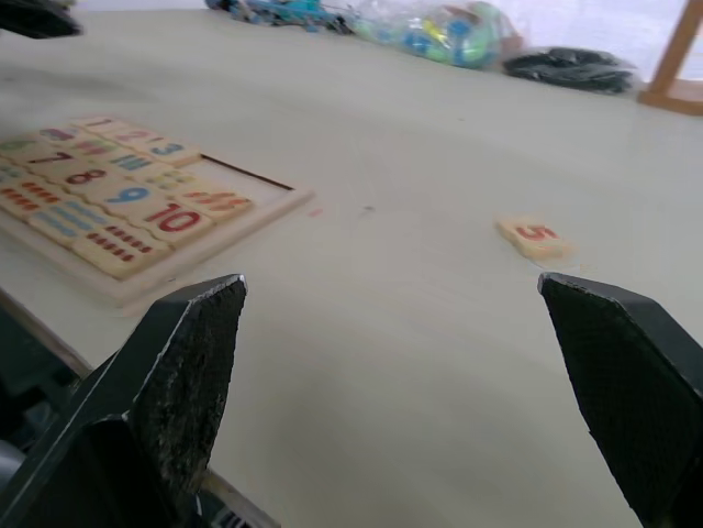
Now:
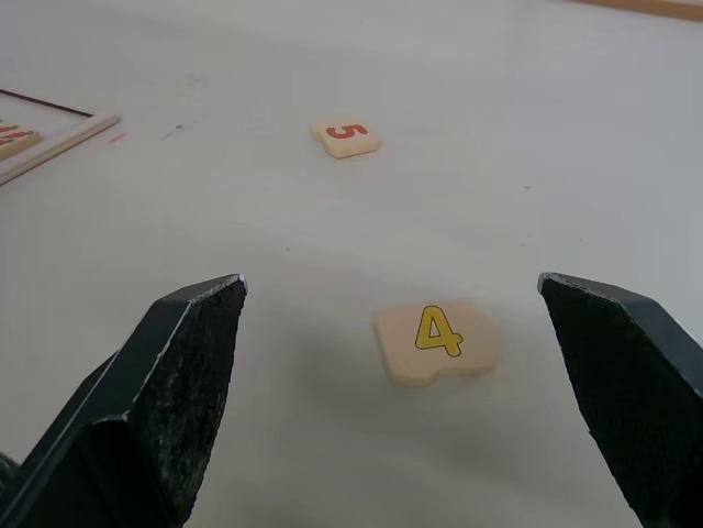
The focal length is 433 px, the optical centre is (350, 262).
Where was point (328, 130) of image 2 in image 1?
[518, 229]
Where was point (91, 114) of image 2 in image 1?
[292, 188]
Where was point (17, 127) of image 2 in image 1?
[235, 194]
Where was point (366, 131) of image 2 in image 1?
[555, 235]
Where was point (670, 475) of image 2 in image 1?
on the gripper
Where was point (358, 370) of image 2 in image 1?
hidden
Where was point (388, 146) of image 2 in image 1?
[578, 253]
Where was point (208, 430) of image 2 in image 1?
on the gripper
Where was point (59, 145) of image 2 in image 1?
[270, 215]
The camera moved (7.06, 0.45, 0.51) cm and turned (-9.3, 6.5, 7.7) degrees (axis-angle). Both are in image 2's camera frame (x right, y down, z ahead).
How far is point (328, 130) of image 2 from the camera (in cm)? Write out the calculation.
In image 1: (518, 229)
Lens distortion: small
With the camera's turn undone = (518, 229) rotated by (9.3, -6.5, -7.7) degrees = (457, 140)
Parallax in x = 457 - 328 = 129 px
Pixels from centre = 457 - 350 = 107 px
Depth = (focal length * move right - pixels from centre * move ahead) / parallax = (433 * 7.06 - 107 * 0.51) / 129 = (3056.98 - 54.57) / 129 = 3002.41 / 129 = 23.3 cm
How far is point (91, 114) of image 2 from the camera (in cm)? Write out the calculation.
In image 1: (292, 188)
Lens distortion: small
With the camera's turn undone = (292, 188) rotated by (9.3, -6.5, -7.7) degrees = (222, 123)
Parallax in x = 222 - 91 = 131 px
Pixels from centre = 222 - 350 = -128 px
Depth = (focal length * move right - pixels from centre * move ahead) / parallax = (433 * 7.06 - (-128) * 0.51) / 131 = (3056.98 - (-65.28)) / 131 = 3122.26 / 131 = 23.8 cm
